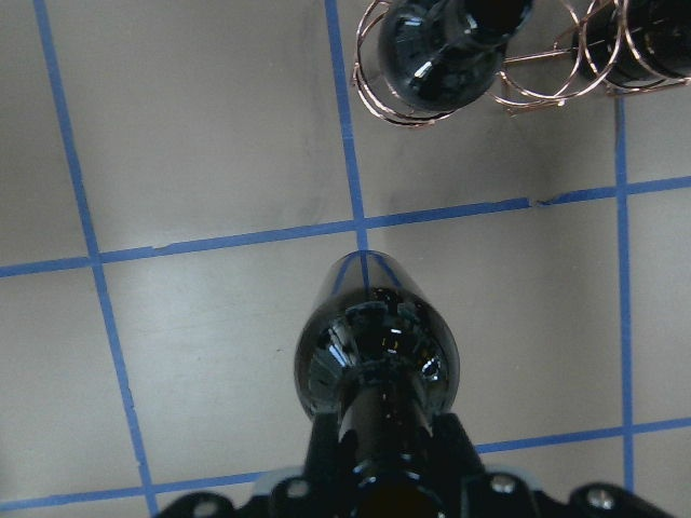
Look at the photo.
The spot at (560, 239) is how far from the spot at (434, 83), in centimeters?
~25.2 cm
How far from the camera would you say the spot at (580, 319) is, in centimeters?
~47.2 cm
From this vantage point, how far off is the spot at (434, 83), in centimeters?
~26.7 cm
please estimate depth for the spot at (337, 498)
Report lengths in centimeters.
~11.6 cm
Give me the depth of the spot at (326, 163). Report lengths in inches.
~17.4 in
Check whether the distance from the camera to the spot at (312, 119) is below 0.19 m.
no
